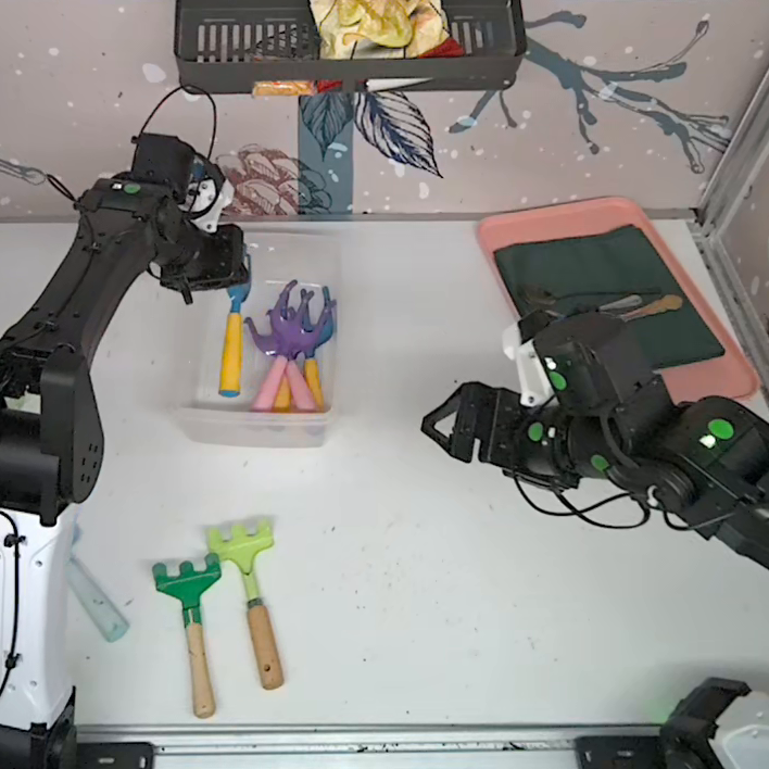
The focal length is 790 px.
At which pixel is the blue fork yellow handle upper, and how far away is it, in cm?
(315, 340), 104.9 cm
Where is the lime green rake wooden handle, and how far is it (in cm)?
(244, 546), 90.3 cm
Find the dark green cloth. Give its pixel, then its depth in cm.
(614, 276), 115.1 cm
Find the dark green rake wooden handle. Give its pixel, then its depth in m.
(189, 585), 0.869 m
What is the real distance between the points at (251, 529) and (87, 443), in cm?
35.0
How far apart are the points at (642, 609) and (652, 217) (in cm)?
61.3
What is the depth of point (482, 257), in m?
1.184
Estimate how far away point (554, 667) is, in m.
0.823
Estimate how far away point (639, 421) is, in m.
0.557
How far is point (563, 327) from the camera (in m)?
0.600
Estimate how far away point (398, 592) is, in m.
0.868
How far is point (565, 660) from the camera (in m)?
0.828
